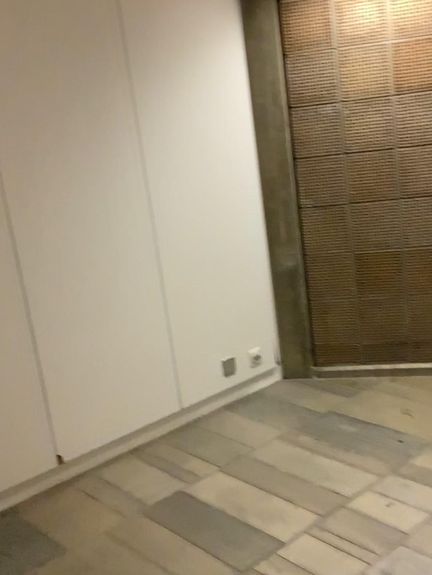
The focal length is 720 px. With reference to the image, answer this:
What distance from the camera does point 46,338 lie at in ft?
9.96

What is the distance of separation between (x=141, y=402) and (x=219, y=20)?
6.09 feet

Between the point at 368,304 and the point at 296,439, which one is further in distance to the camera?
the point at 368,304

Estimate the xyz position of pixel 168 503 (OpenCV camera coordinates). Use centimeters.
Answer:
(-19, 85, 285)

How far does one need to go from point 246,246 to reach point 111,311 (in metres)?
0.83

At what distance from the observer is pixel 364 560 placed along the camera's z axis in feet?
7.64

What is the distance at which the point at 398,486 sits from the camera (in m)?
2.75

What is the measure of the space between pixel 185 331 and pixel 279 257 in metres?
0.67

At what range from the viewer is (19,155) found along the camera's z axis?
9.48ft

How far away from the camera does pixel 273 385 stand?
3.88 metres

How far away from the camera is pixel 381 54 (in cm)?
342

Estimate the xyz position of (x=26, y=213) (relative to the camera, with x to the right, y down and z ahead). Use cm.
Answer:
(-76, -30, 293)

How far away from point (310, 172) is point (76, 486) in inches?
73.7

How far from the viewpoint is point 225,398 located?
3.69 meters

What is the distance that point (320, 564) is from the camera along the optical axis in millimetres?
2349

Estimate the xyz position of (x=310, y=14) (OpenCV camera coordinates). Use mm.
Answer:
(457, -1324, 3457)

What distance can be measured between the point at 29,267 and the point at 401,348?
195cm

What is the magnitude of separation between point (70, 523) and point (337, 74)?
2373 mm

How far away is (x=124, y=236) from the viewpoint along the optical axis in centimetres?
323

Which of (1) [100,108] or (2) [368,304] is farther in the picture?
(2) [368,304]
